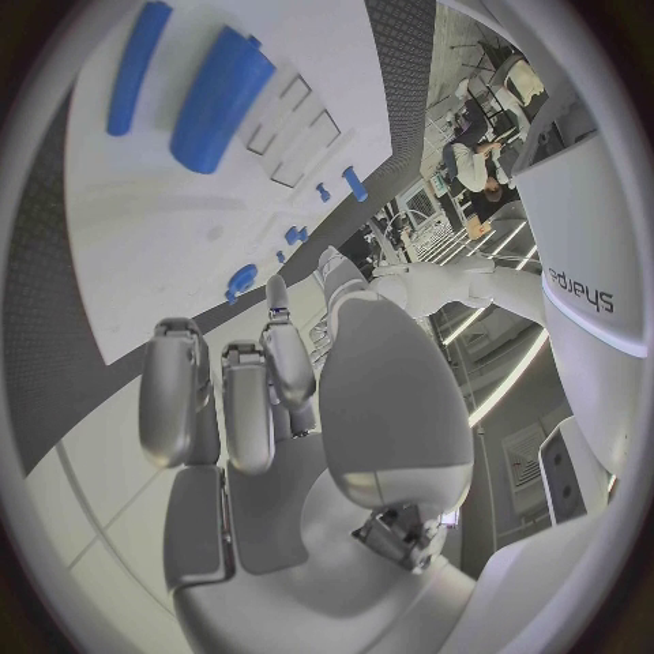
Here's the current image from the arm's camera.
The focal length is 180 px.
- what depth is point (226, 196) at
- About 14.2 centimeters.
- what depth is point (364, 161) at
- About 24.0 centimeters.
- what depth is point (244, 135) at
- About 10.0 centimeters.
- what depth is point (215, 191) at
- About 12.8 centimeters.
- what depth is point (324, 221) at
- About 38.7 centimeters.
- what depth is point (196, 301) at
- About 25.9 centimeters.
